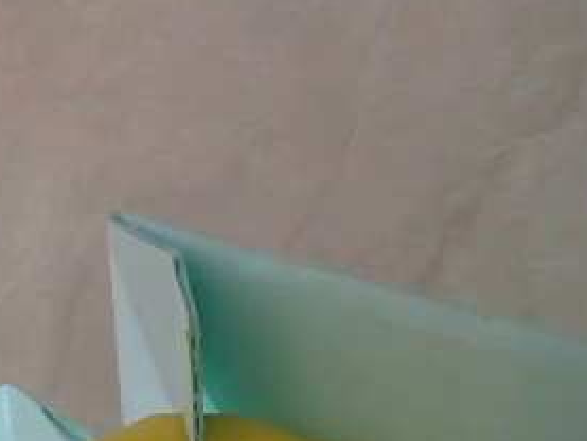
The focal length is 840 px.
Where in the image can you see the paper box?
(439, 380)

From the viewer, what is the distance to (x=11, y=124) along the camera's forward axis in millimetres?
318

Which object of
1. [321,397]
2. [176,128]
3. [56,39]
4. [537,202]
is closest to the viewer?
[321,397]

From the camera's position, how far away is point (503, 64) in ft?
0.78

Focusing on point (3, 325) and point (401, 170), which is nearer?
point (401, 170)

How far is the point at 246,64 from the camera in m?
0.28

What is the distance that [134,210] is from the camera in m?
0.28

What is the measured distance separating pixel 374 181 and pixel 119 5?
13.9 centimetres

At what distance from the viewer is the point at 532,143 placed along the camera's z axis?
0.740ft

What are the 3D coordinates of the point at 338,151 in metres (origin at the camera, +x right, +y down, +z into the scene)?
(0.013, -0.021, 0.250)

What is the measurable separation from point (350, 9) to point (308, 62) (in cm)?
2.2

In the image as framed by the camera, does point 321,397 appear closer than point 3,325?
Yes

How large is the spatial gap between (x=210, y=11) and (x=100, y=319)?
4.55 inches

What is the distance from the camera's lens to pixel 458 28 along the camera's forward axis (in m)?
0.25

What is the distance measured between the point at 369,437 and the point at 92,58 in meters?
0.26

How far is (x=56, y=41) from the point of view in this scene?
0.33m

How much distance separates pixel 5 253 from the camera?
29.3 centimetres

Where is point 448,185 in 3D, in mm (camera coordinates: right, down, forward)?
(41, -10, 231)
